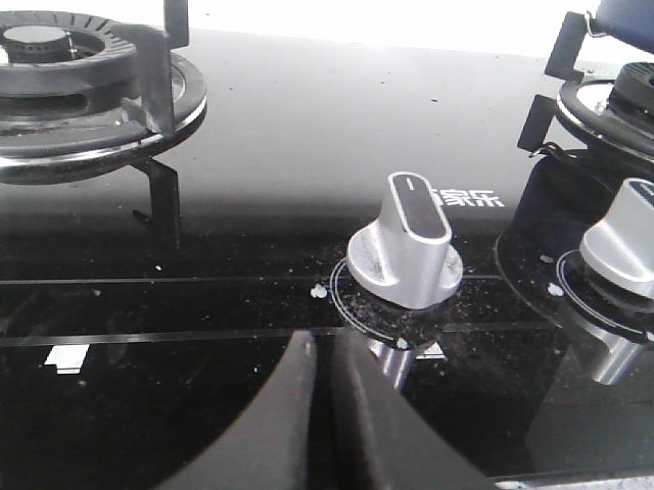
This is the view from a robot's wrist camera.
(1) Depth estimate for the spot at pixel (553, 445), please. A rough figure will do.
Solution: 0.15 m
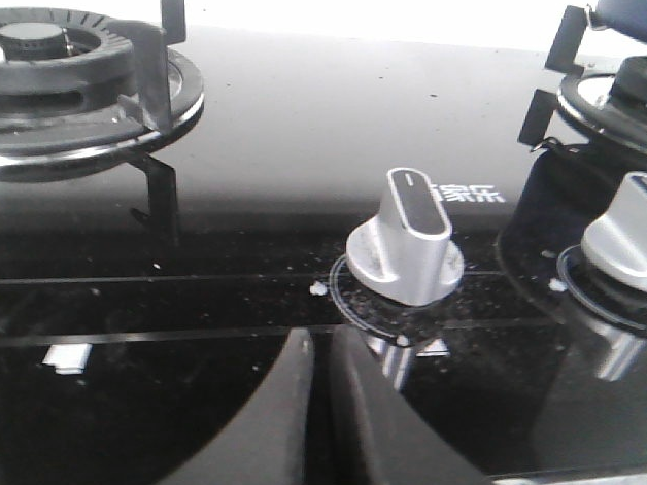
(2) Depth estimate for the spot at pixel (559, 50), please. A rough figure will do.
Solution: 0.40 m
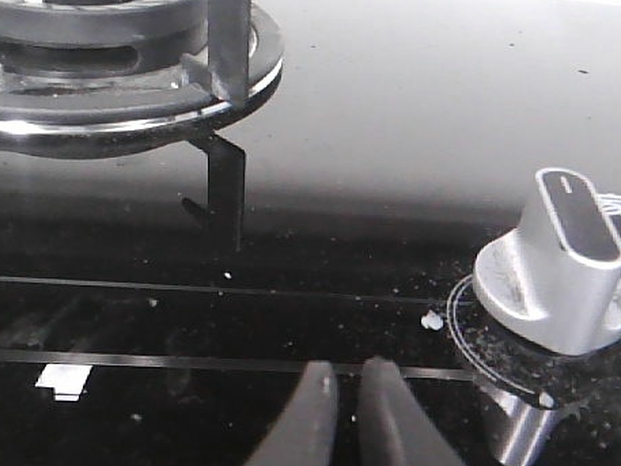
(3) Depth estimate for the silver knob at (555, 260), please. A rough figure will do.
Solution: 0.16 m
